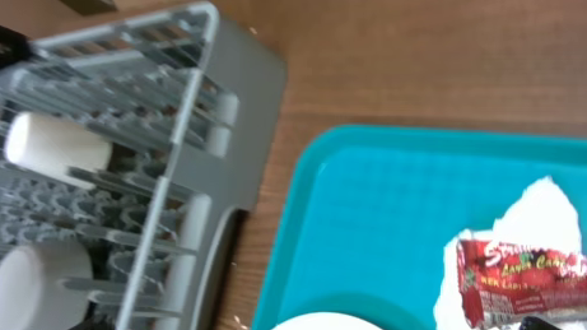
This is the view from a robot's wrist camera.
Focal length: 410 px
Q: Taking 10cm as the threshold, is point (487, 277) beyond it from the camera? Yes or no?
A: Yes.
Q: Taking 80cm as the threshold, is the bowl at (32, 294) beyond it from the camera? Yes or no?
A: No.
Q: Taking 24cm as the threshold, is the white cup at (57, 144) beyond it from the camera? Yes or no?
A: Yes.
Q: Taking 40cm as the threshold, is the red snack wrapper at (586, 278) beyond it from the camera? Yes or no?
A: No.
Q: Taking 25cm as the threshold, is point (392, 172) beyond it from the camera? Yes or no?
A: Yes.
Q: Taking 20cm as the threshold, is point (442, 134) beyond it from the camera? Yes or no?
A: Yes.
